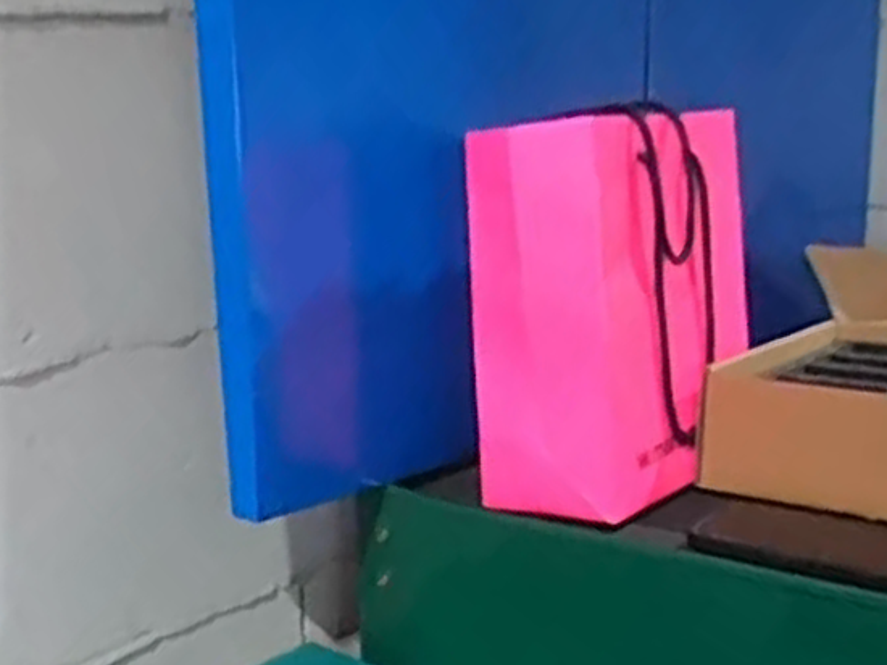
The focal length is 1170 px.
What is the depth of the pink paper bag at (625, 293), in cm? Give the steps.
Opposite edges: (612, 112), (612, 526)
Actual size: about 29.2 cm
Apparent size = 526 - 112 = 414 px
Depth = focal length * actual size / apparent size = 1170 * 29.2 / 414 = 82.5 cm
